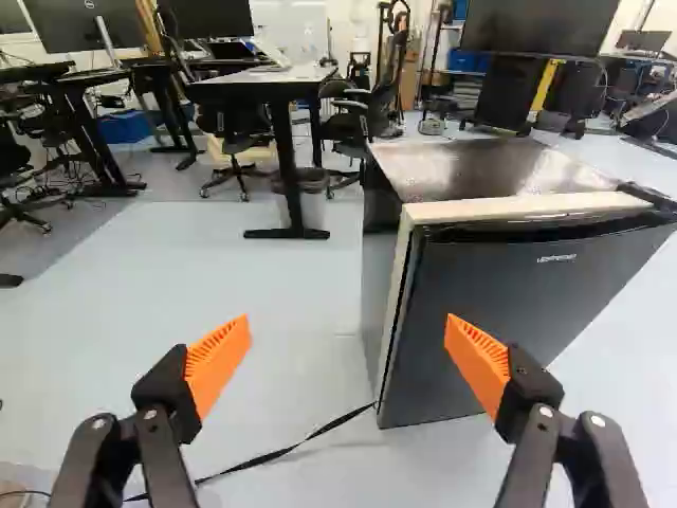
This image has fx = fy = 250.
<question>Camera distance of point [582, 80]? No need to be exact. Tell me briefly.</question>
<answer>Maybe 3.2 m.</answer>
<question>Depth ordering question: point [236, 186] in front of point [623, 103] relative to the camera? Reply YES or NO.</question>
<answer>YES</answer>
<question>How far back from the lens is point [399, 43]? No need to be exact. Answer in a sentence.</question>
<answer>I'd say 1.5 m.</answer>
<question>how far apart point [623, 103] and point [399, 43]
No need to be exact. Tell me briefly.</question>
<answer>Best guess: 5.0 m.</answer>
<question>How much is the distance from point [236, 186] to point [582, 80]? No need to be exact. Answer in a sentence.</question>
<answer>It's about 4.5 m.</answer>
<question>the depth at point [518, 276]? No need to be exact. Answer in a sentence.</question>
<answer>It's 0.4 m away.</answer>
